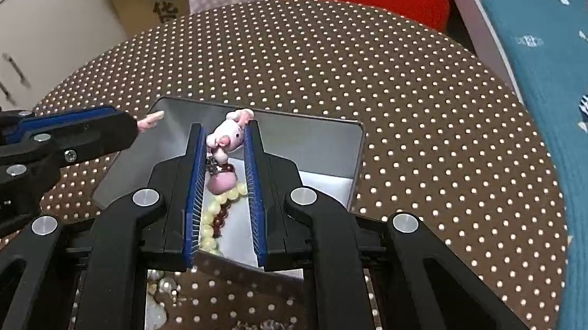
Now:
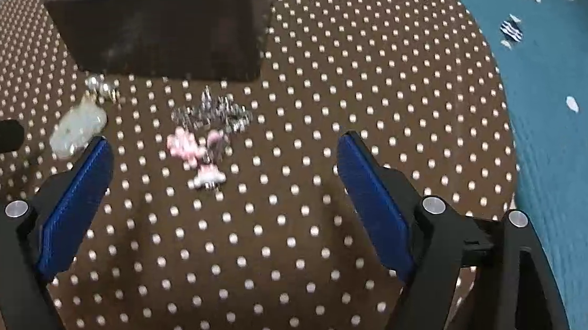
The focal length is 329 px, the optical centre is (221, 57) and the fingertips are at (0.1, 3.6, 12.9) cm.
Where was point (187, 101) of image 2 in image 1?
[250, 317]
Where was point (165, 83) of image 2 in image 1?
[228, 289]
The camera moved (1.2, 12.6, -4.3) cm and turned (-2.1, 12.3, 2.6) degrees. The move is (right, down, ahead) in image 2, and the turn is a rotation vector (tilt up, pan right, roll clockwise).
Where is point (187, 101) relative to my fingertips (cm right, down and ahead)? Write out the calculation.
In image 1: (250, 317)
Lens distortion: too large to triangulate
Estimated depth ≈ 20.4 cm
Right of the camera = (x − centre x) × depth / focal length = (187 − 221) × 20.4 / 329 = -2.1 cm
Down from the camera = (y − centre y) × depth / focal length = (101 − 57) × 20.4 / 329 = 2.7 cm
From the fingertips = (right, down, depth) − fingertips = (-2.1, 2.7, 20.4) − (0.1, 3.6, 12.9) = (-2.2, -0.9, 7.5) cm
Between the fingers? no
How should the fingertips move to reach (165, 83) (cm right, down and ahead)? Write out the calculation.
In image 1: (228, 289)
Lens distortion: too large to triangulate
Estimated depth ≈ 21.9 cm
Right of the camera = (x − centre x) × depth / focal length = (165 − 221) × 21.9 / 329 = -3.7 cm
Down from the camera = (y − centre y) × depth / focal length = (83 − 57) × 21.9 / 329 = 1.7 cm
From the fingertips = (right, down, depth) − fingertips = (-3.7, 1.7, 21.9) − (0.1, 3.6, 12.9) = (-3.8, -1.9, 9.0) cm
Between the fingers? no
